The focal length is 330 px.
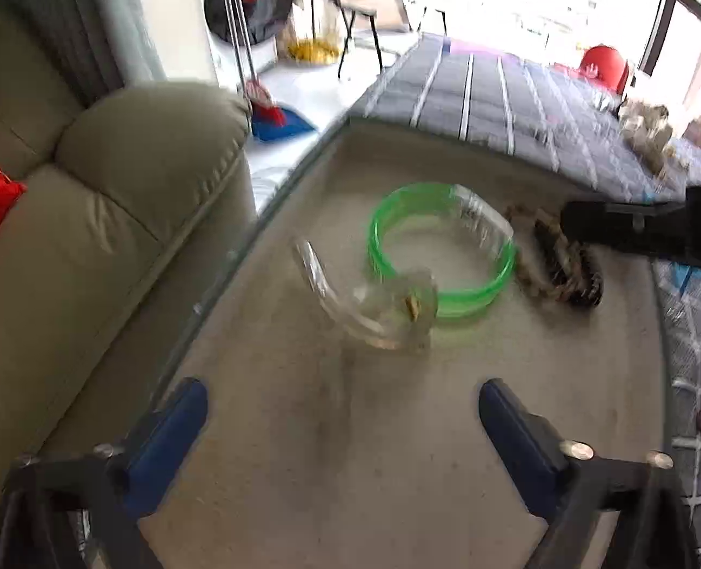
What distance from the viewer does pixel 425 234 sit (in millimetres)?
177

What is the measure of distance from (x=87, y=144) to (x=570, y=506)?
25.60 inches

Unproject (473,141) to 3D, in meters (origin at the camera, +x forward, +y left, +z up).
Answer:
(0.185, -0.077, 0.089)

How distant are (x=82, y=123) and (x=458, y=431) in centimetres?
74.5

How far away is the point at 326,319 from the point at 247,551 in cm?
10.8

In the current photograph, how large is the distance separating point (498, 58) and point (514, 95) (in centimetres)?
16.2

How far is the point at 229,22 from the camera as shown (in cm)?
77.6

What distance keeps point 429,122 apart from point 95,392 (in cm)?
50.6

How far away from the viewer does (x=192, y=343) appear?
115 mm

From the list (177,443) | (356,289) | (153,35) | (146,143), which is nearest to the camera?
(177,443)

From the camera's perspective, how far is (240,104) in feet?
1.320

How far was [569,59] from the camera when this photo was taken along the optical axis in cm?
135.9

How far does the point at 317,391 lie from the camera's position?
132 millimetres

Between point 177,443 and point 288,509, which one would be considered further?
point 288,509

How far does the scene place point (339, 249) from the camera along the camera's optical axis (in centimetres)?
17.0

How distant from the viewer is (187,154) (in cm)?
35.6

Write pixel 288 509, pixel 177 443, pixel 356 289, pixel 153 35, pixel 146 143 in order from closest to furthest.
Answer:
pixel 177 443
pixel 288 509
pixel 356 289
pixel 146 143
pixel 153 35

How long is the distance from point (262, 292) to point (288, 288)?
14 millimetres

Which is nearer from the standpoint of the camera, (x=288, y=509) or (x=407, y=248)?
(x=288, y=509)

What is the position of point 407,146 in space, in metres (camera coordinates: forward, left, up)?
(0.196, -0.036, 0.087)

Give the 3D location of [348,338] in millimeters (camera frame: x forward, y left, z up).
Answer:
(145, 1, -24)

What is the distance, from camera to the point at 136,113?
14.78 inches

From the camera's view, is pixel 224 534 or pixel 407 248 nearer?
pixel 224 534
